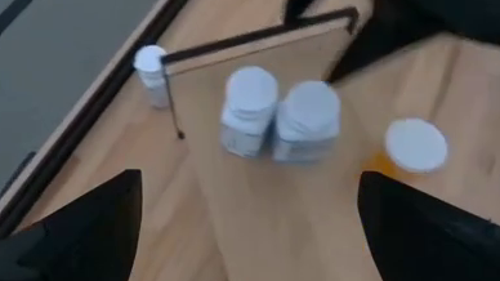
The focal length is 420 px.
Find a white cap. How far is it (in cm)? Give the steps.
Pixel: (414, 138)
Endpoints: (385, 145), (447, 145)
Span in pixels = 447 - 385 = 62 px
Real span ~ 4.6 cm
Depth = focal length * real span / span in pixels = 420 * 4.6 / 62 = 31.2 cm
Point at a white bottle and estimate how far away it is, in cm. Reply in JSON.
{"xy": [250, 103], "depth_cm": 31.0}
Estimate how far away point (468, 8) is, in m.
0.165
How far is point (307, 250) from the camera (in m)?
0.344
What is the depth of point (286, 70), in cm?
41.7
